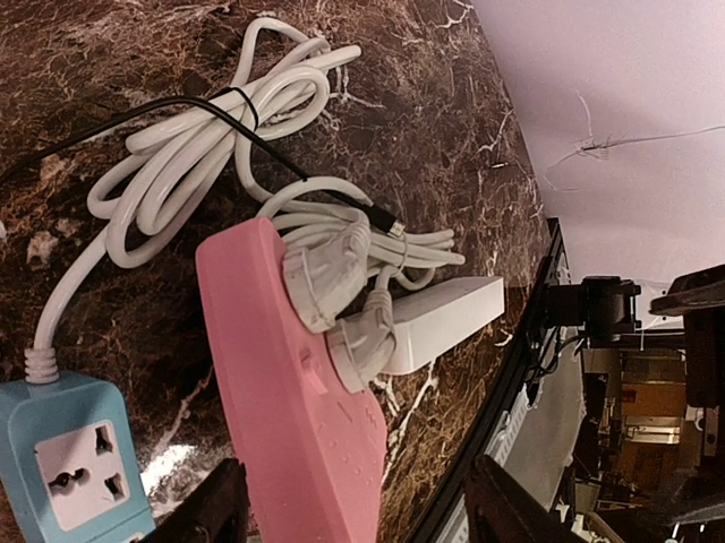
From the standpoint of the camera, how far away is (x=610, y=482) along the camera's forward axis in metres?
2.743

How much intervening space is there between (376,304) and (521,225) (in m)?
0.397

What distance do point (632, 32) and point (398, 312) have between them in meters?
0.592

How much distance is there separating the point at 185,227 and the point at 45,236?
67mm

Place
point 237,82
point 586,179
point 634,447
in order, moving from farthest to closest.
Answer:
point 634,447, point 586,179, point 237,82

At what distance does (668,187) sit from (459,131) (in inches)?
18.10

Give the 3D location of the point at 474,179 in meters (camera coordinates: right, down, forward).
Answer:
(0.131, -0.102, 0.400)

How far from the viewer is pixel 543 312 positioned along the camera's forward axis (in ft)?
1.698

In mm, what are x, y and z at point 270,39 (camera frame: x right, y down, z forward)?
(-52, -147, 210)

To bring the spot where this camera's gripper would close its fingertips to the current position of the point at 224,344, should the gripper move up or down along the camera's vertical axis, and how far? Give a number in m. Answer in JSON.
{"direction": "up", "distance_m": 0.030}

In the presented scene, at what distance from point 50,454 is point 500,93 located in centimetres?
61.0

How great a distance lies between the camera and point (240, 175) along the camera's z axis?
17.6 centimetres

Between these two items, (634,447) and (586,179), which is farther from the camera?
(634,447)

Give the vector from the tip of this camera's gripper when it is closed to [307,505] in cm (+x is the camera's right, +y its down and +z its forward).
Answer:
(-1.7, 1.9, 1.5)

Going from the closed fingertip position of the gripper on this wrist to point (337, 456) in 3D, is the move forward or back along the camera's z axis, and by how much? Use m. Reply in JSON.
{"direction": "forward", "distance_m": 0.031}

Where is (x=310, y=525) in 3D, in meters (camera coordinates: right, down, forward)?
(-0.013, 0.080, 0.105)

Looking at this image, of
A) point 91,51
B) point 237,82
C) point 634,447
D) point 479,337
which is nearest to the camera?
point 91,51

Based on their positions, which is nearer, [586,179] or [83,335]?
[83,335]

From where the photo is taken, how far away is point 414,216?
310 millimetres

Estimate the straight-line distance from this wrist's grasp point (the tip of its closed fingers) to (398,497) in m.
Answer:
0.226

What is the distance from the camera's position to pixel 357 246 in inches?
6.15

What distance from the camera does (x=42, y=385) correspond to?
100 millimetres

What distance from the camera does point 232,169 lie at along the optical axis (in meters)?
0.192

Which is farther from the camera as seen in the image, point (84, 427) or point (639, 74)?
point (639, 74)

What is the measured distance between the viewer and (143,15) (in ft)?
0.493

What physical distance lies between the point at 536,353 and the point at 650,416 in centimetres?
358.0

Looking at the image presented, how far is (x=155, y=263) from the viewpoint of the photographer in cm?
16.1
